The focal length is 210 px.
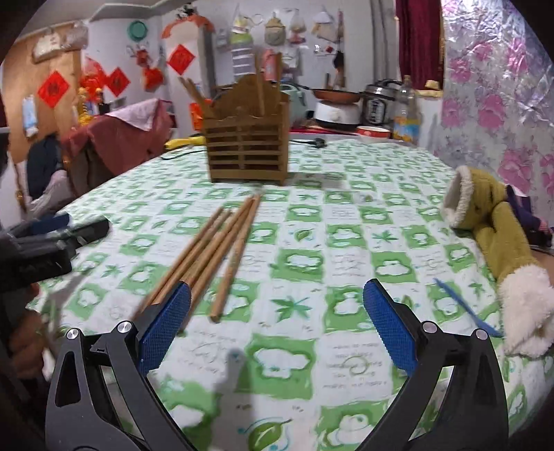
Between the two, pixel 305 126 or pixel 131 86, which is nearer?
pixel 305 126

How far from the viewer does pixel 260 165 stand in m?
0.354

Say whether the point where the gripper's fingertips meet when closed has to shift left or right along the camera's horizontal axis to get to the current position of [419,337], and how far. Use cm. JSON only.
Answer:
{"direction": "right", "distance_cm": 5.1}

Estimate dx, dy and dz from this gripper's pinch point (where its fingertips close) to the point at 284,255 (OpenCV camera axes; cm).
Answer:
(0.6, -0.4, 7.1)

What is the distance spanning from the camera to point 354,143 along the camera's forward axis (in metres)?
0.625

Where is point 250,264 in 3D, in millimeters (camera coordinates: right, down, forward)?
(-24, 38, 192)

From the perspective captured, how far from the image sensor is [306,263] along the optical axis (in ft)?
0.624

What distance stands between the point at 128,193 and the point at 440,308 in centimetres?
52.1

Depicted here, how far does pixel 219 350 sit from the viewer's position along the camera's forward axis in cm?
11.7

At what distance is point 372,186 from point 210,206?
0.265 metres

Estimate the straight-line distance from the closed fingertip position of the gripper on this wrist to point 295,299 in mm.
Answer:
37

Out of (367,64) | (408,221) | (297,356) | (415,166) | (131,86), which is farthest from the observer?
(131,86)

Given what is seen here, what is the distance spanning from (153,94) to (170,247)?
3334 millimetres

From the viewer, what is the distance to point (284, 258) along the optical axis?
0.644 feet

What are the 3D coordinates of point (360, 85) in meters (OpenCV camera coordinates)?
(0.898, -1.471, 1.831)

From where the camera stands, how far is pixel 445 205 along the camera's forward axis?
22.1 centimetres

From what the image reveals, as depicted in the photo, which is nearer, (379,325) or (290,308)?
(379,325)

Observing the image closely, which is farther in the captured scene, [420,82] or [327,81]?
[327,81]

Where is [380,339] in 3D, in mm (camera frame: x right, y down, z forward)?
(70, 80, 118)

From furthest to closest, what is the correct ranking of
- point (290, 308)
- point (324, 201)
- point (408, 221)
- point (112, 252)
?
point (324, 201) > point (408, 221) > point (112, 252) > point (290, 308)

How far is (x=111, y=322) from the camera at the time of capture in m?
0.121

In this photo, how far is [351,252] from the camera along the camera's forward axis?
199mm

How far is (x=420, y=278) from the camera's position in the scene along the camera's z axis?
0.160 meters

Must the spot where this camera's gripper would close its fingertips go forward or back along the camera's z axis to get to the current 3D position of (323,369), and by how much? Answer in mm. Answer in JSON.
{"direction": "back", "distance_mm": 25}

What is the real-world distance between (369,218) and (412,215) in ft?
0.229

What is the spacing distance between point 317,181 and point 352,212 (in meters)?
0.113

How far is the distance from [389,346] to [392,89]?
1.088 metres
